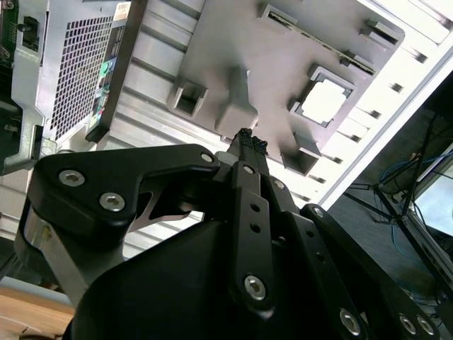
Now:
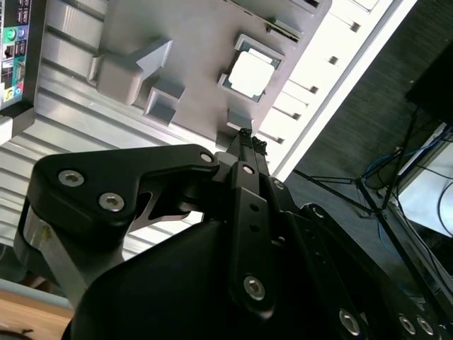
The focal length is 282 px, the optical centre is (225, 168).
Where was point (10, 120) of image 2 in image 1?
[95, 145]
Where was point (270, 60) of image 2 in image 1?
[343, 90]
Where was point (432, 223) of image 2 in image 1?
[447, 227]
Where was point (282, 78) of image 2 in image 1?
[350, 105]
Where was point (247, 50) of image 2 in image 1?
[322, 81]
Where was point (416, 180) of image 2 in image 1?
[433, 186]
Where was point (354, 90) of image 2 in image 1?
hidden
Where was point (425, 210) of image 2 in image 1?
[440, 215]
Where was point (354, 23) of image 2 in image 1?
[421, 54]
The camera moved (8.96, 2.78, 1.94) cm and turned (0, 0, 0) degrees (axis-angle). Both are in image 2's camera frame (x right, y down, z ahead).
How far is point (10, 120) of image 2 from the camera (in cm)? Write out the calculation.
Match in image 1: (95, 145)
Lens distortion: small
Without the rotation = (95, 145) rotated by (0, 0, 0) degrees = (95, 145)
Parallax in x = 95 - 10 = 85 px
Pixels from centre = 95 - 225 = -130 px
Depth = (focal length · move right - pixels from centre · move ahead) / parallax = (282 · 8.96 - (-130) · 1.94) / 85 = (2526.72 - (-252.2)) / 85 = 2778.92 / 85 = 32.7 cm
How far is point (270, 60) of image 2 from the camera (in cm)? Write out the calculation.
Match in image 1: (343, 90)
Lens distortion: small
Without the rotation = (343, 90) rotated by (0, 0, 0) degrees = (343, 90)
Parallax in x = 343 - 270 = 73 px
Pixels from centre = 343 - 225 = 118 px
Depth = (focal length · move right - pixels from centre · move ahead) / parallax = (282 · 8.96 - 118 · 1.94) / 73 = (2526.72 - 228.92) / 73 = 2297.8 / 73 = 31.5 cm
